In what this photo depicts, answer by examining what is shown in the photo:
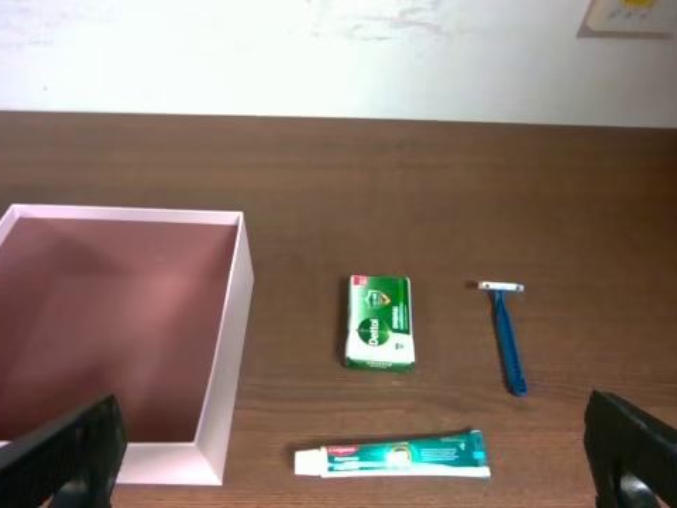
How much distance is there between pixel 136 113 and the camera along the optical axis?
631 mm

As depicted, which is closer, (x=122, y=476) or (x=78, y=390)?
(x=122, y=476)

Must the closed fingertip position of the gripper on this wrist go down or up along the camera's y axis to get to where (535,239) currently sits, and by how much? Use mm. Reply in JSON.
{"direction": "up", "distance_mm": 51}

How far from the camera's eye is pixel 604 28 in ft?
1.814

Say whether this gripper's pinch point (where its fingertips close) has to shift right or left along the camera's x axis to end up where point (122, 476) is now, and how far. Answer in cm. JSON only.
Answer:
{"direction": "left", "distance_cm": 14.8}

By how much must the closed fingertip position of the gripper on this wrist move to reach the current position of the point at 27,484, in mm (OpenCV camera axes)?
(-48, 0, -26)

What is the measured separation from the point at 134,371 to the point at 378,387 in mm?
206

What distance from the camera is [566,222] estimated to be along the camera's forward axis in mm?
530

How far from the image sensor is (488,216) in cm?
53.1

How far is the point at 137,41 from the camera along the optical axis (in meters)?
0.558

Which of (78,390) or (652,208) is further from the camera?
(652,208)

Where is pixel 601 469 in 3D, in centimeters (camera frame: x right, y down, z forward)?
(5.1, 4.1, 8.7)

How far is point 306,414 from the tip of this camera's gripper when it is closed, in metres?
0.293

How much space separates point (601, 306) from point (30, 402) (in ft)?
1.710

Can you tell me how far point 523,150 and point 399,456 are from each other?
45.4 cm

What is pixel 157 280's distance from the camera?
0.449 metres

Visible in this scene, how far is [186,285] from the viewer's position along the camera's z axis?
446 mm

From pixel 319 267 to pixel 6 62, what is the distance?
1.584 feet

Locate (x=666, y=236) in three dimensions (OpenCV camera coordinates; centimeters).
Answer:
(38.2, -2.0, 52.4)

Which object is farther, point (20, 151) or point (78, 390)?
point (20, 151)

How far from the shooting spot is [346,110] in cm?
64.0

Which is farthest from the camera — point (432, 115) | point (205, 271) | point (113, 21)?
point (432, 115)

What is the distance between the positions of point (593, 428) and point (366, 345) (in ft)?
0.975

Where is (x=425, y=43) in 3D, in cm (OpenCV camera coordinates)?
(10.9, -26.3, 56.8)

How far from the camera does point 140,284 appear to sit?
444 millimetres

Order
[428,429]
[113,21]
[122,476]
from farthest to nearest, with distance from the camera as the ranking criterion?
[113,21], [428,429], [122,476]

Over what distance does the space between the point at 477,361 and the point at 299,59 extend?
423mm
